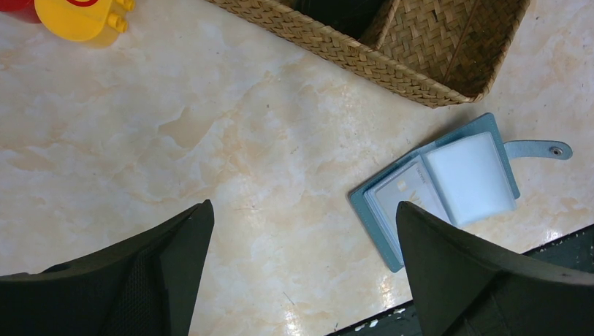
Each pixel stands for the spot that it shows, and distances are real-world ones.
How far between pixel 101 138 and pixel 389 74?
227 millimetres

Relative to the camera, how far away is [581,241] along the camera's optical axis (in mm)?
390

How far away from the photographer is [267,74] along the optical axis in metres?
0.26

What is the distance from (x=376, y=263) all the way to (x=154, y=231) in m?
0.27

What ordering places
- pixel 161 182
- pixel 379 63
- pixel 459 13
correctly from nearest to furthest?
pixel 379 63 < pixel 161 182 < pixel 459 13

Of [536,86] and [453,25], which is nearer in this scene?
[453,25]

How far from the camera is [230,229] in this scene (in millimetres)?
283

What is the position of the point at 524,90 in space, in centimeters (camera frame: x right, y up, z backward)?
(24.1, 8.2, -32.5)

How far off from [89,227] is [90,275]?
226 millimetres

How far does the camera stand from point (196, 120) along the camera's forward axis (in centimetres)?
25.7

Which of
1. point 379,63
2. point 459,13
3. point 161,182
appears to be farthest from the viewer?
point 459,13

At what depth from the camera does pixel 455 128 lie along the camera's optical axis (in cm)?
31.5

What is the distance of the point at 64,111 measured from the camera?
9.24 inches

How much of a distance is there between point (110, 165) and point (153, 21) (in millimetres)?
115

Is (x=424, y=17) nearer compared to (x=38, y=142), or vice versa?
(x=38, y=142)

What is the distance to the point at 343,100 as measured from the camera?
0.28 meters

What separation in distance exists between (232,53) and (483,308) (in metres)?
0.24

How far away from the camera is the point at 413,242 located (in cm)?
12.3

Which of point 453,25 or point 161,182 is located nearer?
point 161,182

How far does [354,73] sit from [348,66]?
0.052 feet

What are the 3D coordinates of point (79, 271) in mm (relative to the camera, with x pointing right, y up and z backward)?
(-49, -23, -71)

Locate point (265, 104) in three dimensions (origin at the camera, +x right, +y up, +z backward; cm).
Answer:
(-2.6, 5.3, -26.7)

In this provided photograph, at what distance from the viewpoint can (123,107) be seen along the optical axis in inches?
9.57
